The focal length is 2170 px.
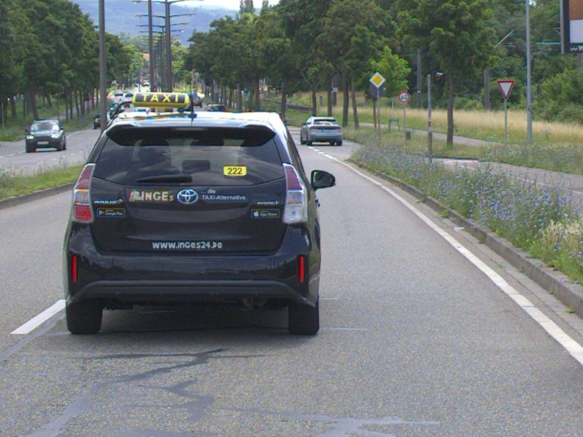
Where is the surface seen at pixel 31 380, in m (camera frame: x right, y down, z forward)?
(-1.52, 0.94, 12.74)

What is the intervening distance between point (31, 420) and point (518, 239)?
15280 millimetres

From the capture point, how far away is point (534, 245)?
23913 millimetres

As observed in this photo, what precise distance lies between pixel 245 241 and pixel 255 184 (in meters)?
0.36

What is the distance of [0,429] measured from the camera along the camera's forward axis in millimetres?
10717

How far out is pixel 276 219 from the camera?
1356 centimetres

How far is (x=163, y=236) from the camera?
13.7 metres

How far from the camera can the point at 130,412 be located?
1138 cm

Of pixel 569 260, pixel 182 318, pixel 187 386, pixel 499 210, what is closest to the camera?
pixel 187 386

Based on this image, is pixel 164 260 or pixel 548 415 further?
pixel 164 260

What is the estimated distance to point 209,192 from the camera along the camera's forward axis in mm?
13573

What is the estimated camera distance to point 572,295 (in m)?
18.7

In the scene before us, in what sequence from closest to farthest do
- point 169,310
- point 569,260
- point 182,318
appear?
point 169,310
point 182,318
point 569,260

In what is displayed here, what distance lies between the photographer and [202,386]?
41.1 ft

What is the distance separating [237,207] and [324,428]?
2901 mm

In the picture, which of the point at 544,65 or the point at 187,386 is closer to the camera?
the point at 187,386

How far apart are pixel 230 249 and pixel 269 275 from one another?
29 cm

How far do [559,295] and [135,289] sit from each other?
6.42 m

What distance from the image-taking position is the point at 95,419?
1113 centimetres

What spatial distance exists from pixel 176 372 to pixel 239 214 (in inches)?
42.9

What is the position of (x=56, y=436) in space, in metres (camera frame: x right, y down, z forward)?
(-1.14, 1.05, 10.56)

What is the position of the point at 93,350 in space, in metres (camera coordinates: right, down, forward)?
(-1.29, 0.85, 14.15)

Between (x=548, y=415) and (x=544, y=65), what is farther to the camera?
(x=544, y=65)
